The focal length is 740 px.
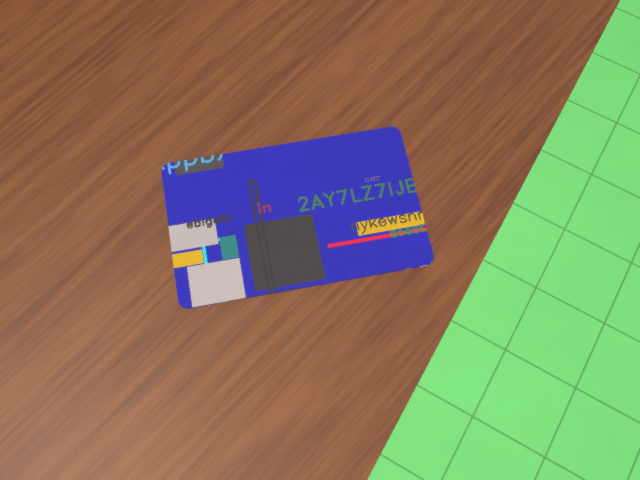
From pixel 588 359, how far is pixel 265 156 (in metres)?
0.127

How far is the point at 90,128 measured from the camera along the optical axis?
265 mm

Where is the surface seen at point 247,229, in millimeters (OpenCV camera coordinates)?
(-25, -4, 250)

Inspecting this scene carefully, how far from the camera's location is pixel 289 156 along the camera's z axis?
0.856 ft

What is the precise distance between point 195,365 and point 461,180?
0.111m

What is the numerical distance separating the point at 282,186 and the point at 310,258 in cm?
2.8

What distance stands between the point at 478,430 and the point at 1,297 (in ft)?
0.520

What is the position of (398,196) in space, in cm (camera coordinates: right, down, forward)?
(2.7, -1.5, 25.6)

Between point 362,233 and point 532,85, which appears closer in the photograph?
point 362,233

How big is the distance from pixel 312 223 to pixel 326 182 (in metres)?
0.016

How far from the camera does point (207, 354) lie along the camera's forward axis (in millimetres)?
235

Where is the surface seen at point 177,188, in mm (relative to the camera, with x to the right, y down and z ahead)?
(-49, -18, 256)

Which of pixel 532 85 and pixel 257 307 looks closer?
pixel 257 307

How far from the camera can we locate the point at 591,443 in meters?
0.226

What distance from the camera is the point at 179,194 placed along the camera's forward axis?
25.5 cm

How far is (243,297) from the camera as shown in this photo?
0.241 m

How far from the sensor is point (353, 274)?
0.245m

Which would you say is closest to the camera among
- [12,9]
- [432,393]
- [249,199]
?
[432,393]

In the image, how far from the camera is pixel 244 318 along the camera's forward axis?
23.9 cm

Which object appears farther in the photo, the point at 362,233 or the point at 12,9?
the point at 12,9

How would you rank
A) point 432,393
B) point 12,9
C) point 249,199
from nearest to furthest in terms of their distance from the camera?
point 432,393 < point 249,199 < point 12,9

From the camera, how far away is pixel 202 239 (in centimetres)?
24.9

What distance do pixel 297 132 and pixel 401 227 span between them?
5.2 cm
